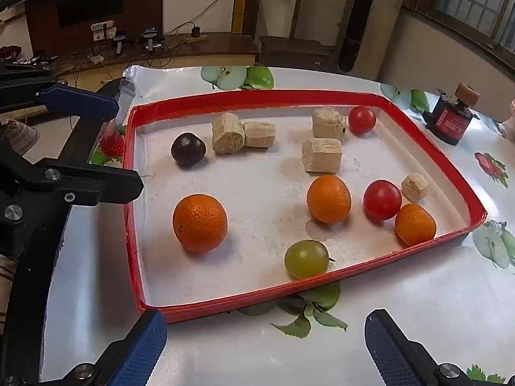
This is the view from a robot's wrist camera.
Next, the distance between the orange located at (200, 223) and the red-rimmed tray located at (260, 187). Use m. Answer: approx 0.078 metres
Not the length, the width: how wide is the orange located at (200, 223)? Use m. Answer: 0.034 metres, roughly.
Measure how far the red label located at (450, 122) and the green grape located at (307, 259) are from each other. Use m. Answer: My estimate is 0.324 metres.
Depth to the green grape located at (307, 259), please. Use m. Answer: I'd say 0.172 metres.
